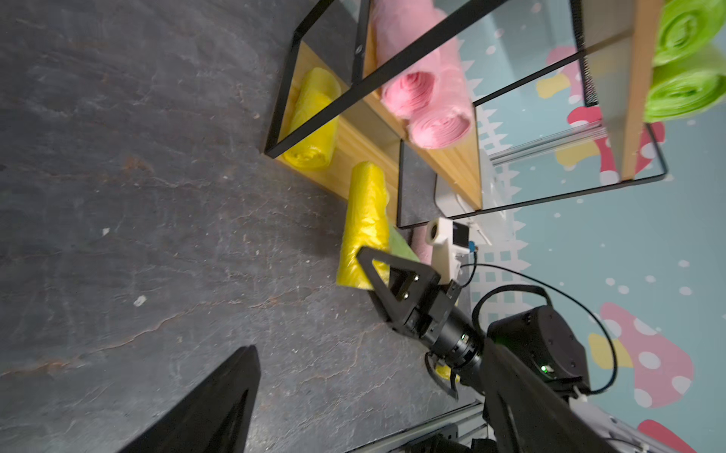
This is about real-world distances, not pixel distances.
How far is it from point <517, 141> over to point <271, 53>?
806mm.
Which one is closer to the lens, point <376, 402> or point <517, 141>, in this image?
Point <376, 402>.
Next: point <481, 282> or point <72, 213>, which is closer to the camera?
Point <72, 213>.
Between point <195, 245> and point <271, 53>, what's closest to the camera?
Point <195, 245>.
Distance from point <72, 213> to point <149, 72>?
140mm.
Tell me how far into the scene point <149, 72> sits, measured from the camera.
244mm.
Quick check: how far is point <481, 282> from point <195, 245>?
802mm.
